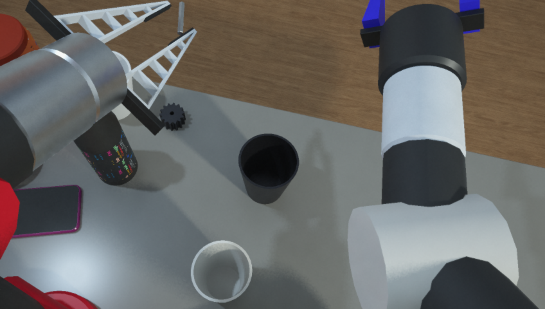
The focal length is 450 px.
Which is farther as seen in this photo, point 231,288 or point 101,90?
point 231,288

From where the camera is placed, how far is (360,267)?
0.287m

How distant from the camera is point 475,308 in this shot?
22.8 centimetres

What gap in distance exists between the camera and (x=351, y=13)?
207.1 cm

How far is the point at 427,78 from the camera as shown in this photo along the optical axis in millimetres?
315

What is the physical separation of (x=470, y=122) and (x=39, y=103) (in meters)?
1.864

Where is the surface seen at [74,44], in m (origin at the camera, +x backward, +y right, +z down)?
(-0.313, -0.138, -0.076)

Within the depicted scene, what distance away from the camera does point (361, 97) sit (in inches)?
73.82

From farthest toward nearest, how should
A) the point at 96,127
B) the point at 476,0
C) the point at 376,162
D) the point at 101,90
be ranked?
1. the point at 376,162
2. the point at 96,127
3. the point at 476,0
4. the point at 101,90

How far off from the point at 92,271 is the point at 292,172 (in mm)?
302

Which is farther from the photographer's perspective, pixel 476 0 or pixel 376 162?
pixel 376 162

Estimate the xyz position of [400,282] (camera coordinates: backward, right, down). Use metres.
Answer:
(-0.244, 0.069, 0.069)

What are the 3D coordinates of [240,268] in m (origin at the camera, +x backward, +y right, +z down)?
(-0.592, -0.043, 0.151)

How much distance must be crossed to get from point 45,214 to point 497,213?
57.9 centimetres

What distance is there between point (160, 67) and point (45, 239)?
14.56 inches

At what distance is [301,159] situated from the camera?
2.303 feet

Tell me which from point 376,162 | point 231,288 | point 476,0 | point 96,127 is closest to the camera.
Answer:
point 476,0

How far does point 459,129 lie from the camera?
0.996 feet

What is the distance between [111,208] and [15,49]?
244mm

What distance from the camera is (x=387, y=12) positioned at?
2090 mm

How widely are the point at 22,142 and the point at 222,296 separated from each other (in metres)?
0.404

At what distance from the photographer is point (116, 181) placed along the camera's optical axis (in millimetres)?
648
